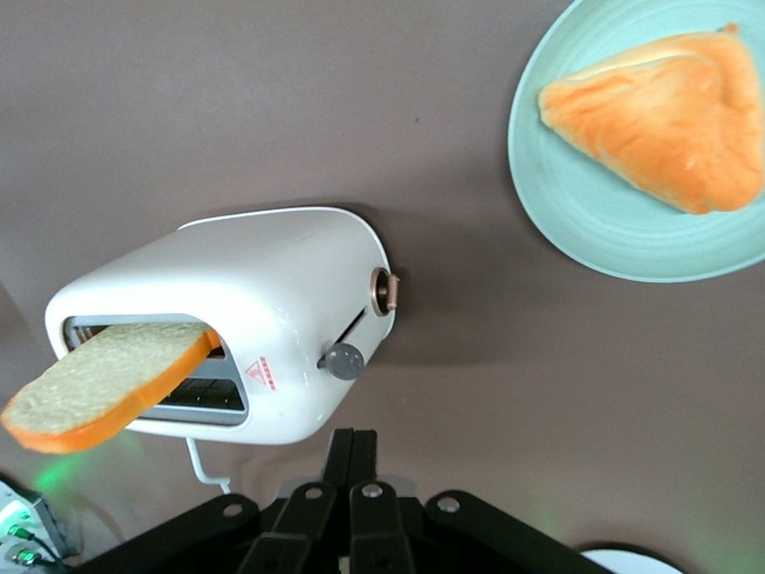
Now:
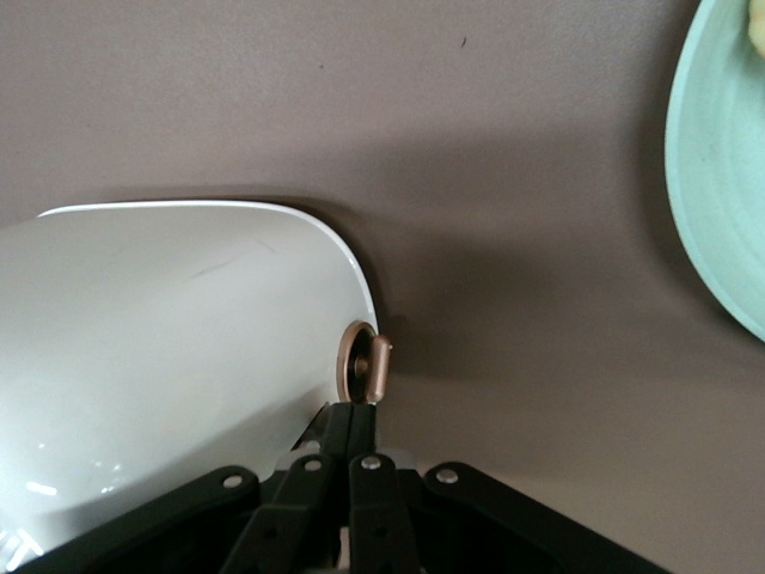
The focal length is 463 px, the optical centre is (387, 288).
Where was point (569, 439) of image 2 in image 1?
[500, 332]
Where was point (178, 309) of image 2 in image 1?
[295, 261]
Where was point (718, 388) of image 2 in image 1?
[571, 290]
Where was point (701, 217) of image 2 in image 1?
[538, 200]
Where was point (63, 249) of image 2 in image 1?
[224, 242]
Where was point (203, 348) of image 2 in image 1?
[309, 276]
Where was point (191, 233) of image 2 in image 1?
[286, 229]
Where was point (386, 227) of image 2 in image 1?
[385, 218]
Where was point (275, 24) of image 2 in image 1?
[316, 114]
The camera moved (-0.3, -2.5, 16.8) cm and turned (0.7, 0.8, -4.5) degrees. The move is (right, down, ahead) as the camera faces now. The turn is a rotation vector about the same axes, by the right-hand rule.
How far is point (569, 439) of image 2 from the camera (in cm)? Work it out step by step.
Same point in image 1: (500, 332)
Lens distortion: small
Corrected for the turn = (500, 332) rotated by (-0.7, -0.8, 4.5) degrees = (489, 346)
Shift in y = 346 - 439 = -93 px
Pixels from centre = 346 - 288 = 58 px
Depth = (focal length * move down - pixels from centre * move ahead) / shift = (463 * (-2.5) - 58 * 16.8) / (-93) = (-1157.5 - 974.4) / (-93) = -2131.9 / (-93) = 22.9 cm
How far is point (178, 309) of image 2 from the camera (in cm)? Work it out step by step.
Same point in image 1: (295, 261)
Lens distortion: small
Corrected for the turn = (295, 261) rotated by (-0.7, -0.8, 4.5) degrees = (291, 259)
Shift in x = 291 - 178 = 113 px
Pixels from centre = 291 - 387 = -96 px
Depth = (focal length * move right - pixels from centre * move ahead) / shift = (463 * (-0.3) - (-96) * 16.8) / 113 = (-138.9 - (-1612.8)) / 113 = 1473.9 / 113 = 13.0 cm
